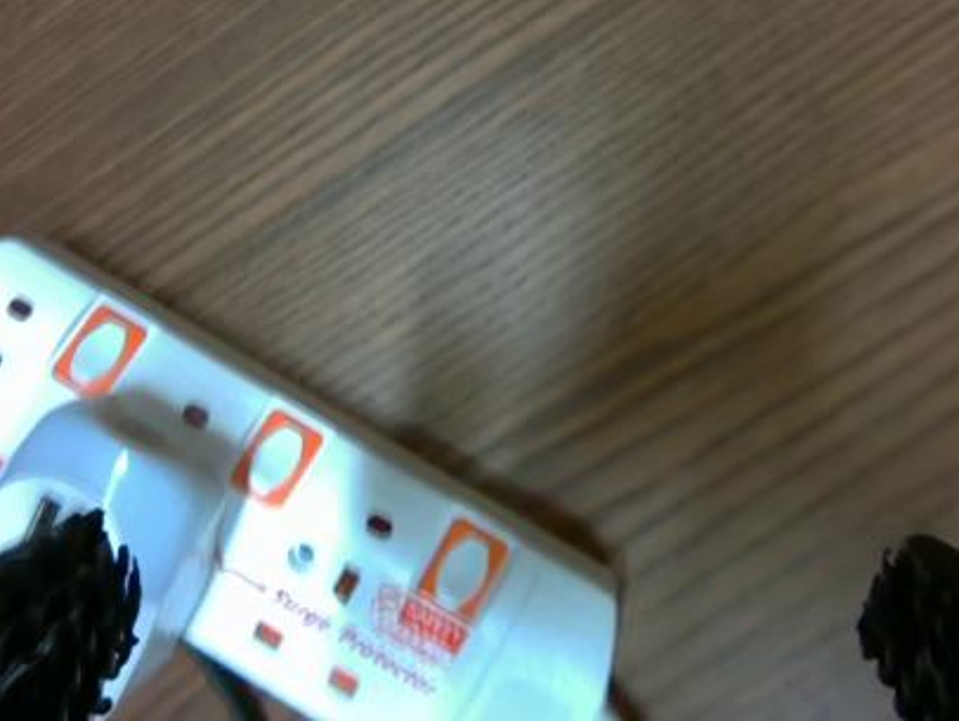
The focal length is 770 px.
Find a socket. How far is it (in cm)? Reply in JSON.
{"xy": [398, 603], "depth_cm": 19.0}
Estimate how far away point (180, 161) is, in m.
0.22
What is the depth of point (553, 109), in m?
0.21
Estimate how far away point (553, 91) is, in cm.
21.1
